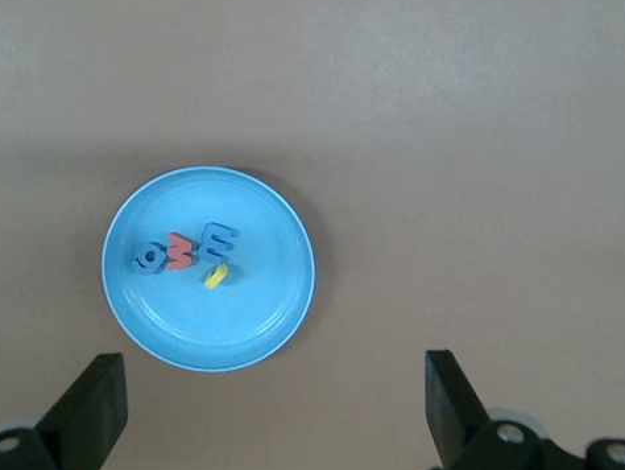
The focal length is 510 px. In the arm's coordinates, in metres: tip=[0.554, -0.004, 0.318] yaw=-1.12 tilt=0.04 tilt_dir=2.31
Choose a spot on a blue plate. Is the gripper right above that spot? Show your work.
Blue plate: pixel (268, 310)
Going straight down, the gripper lands at: (308, 192)
Gap right in the picture: about -0.040 m
Gap up in the picture: about -0.115 m
Picture right, in the arm's axes = (cos(yaw), sin(yaw)) = (cos(-1.12), sin(-1.12)) = (0.436, -0.900)
Picture up, in the arm's axes = (-sin(yaw), cos(yaw)) = (0.900, 0.436)
Move = gap right * picture right + gap up * picture up = -0.040 * (0.436, -0.900) + (-0.115) * (0.900, 0.436) = (-0.121, -0.014) m
Goal = tip + move = (0.554, -0.004) + (-0.121, -0.014) = (0.433, -0.018) m
Length of the move = sqrt((-0.121)^2 + (-0.014)^2) = 0.122 m
Lined up (within 0.02 m)? 0.122 >= 0.02, so no
